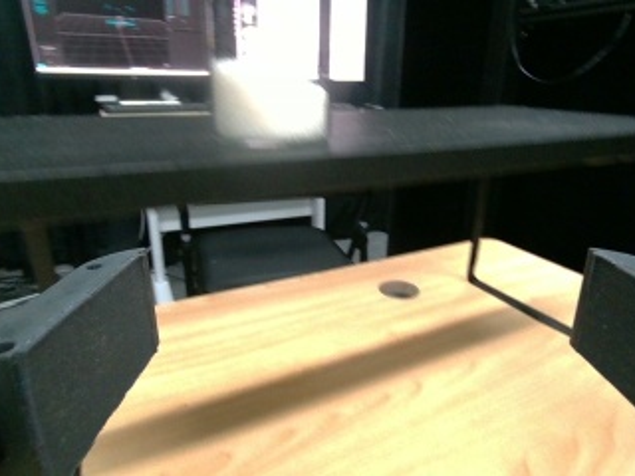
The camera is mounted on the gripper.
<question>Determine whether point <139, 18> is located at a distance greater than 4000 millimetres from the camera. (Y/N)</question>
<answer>N</answer>
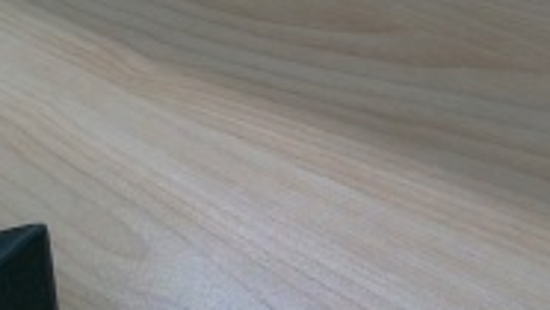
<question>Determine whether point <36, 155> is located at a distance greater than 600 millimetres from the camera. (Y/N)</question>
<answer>N</answer>
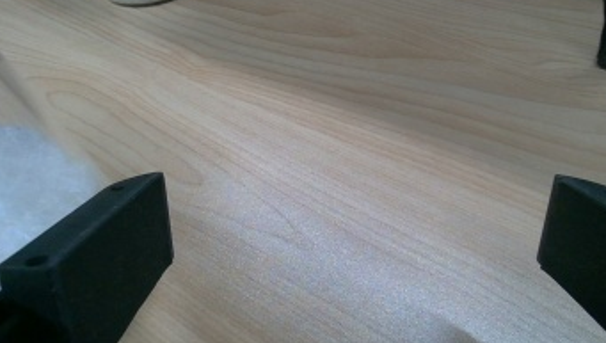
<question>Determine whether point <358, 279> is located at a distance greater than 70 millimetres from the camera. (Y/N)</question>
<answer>Y</answer>
